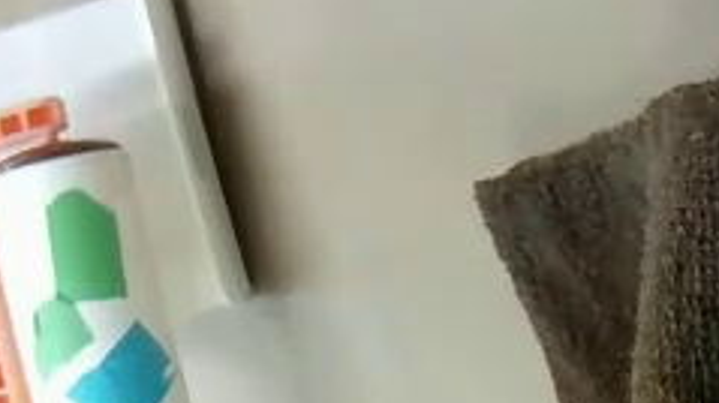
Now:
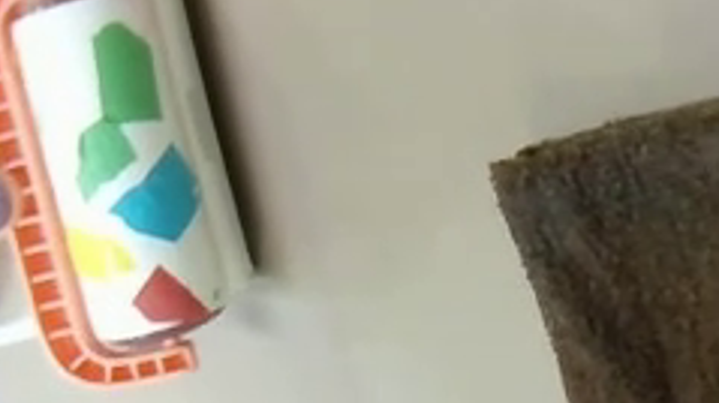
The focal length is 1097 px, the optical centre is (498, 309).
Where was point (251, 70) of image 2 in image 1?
[250, 85]
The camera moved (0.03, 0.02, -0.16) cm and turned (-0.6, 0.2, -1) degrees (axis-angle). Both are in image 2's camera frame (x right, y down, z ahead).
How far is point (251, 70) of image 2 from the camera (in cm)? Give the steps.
In image 1: (250, 85)
Lens distortion: too large to triangulate
Estimated depth ≈ 31.6 cm
